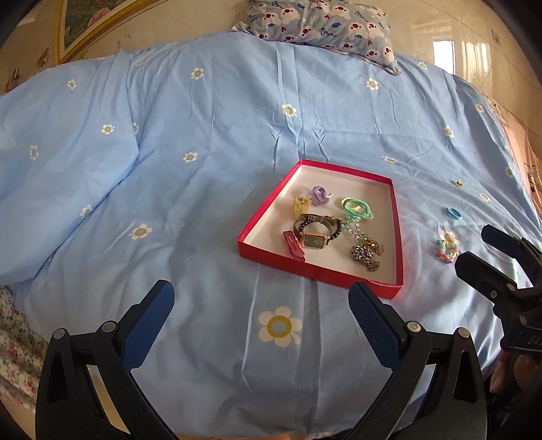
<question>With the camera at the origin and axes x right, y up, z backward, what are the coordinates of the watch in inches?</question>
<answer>(2.8, -0.9, -10.8)</answer>
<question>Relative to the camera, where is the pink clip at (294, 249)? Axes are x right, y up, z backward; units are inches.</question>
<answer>(1.7, -1.4, -10.5)</answer>
